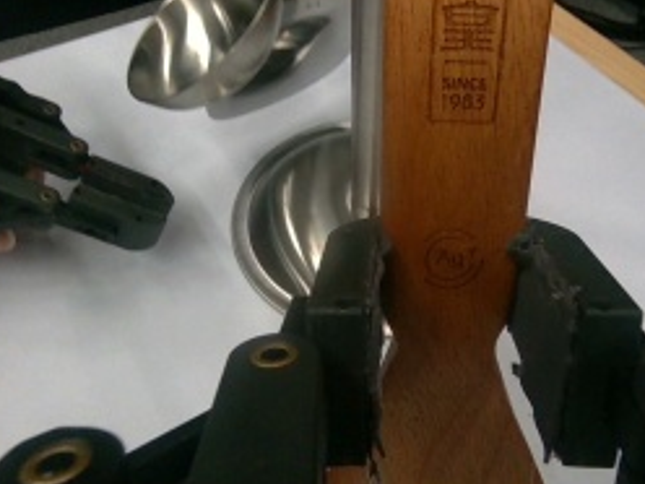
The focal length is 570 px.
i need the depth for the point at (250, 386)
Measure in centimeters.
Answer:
6.7 centimeters
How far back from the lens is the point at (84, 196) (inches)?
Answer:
9.9 inches
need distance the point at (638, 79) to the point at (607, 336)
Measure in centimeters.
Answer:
41.5 centimeters
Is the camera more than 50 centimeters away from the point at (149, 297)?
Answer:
no
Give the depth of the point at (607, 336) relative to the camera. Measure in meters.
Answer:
0.069 meters
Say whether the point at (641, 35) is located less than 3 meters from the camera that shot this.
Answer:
yes
